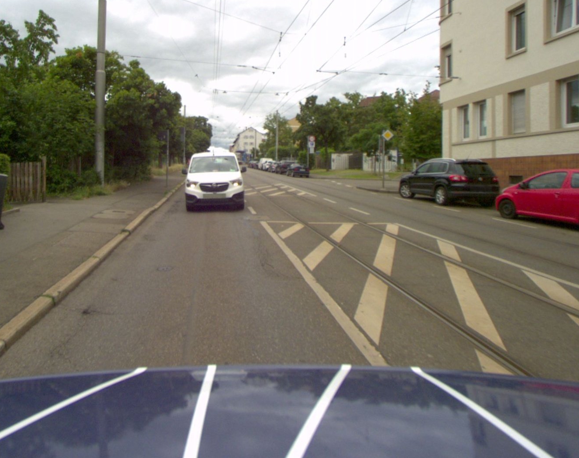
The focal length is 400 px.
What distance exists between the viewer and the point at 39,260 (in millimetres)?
5580

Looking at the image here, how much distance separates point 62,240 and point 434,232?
832cm

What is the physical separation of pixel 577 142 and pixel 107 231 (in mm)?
15022

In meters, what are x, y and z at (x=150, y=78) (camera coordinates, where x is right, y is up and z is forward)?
(-6.05, 6.43, 15.60)

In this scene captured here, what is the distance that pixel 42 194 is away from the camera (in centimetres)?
1047

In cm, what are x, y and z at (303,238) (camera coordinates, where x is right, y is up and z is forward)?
(19, -16, 894)

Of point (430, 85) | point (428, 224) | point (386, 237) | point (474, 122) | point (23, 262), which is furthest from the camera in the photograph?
point (430, 85)

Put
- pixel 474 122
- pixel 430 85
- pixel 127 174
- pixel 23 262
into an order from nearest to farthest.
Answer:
pixel 23 262 < pixel 127 174 < pixel 474 122 < pixel 430 85

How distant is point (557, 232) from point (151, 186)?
652 inches

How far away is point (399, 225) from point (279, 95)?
34831 millimetres

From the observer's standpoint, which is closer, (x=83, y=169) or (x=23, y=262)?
(x=23, y=262)

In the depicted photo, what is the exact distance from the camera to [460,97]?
2045 centimetres

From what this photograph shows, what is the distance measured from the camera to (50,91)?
1207 centimetres

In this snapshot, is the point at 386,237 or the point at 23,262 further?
the point at 386,237

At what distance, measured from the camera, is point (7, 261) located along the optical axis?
17.6ft

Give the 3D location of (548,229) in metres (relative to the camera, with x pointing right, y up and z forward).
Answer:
(6.37, 0.11, 11.79)

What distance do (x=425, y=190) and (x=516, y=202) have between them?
4405 mm

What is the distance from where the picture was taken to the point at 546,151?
16.1 metres

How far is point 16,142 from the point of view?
41.6ft

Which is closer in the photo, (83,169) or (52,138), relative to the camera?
(52,138)

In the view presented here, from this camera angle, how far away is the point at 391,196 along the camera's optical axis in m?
19.8

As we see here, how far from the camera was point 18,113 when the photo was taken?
12.3 m

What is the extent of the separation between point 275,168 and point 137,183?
31.9 meters
